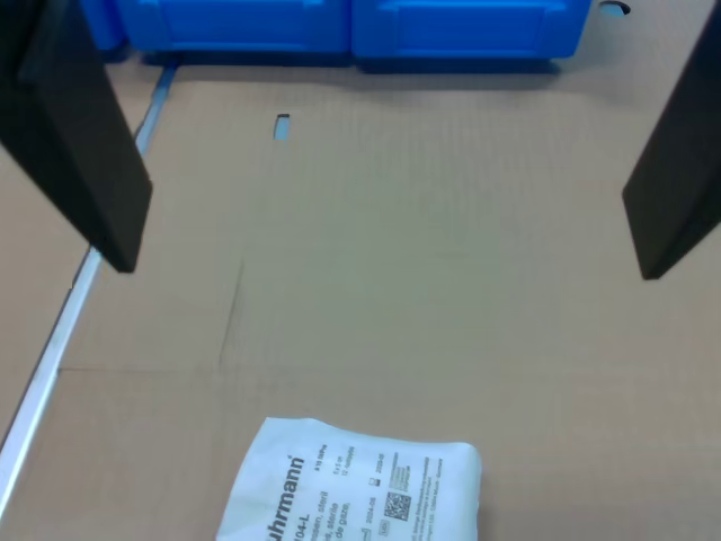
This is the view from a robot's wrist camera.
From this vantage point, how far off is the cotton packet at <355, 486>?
24.4 cm or so.

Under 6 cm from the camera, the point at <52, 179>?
Nope

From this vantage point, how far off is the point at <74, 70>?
Around 9.3 cm.

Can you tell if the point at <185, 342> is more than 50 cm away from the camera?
Nope

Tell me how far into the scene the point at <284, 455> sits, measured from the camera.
Its depth is about 25.1 cm.

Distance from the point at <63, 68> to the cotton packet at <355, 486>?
Roughly 18.8 cm in a straight line.

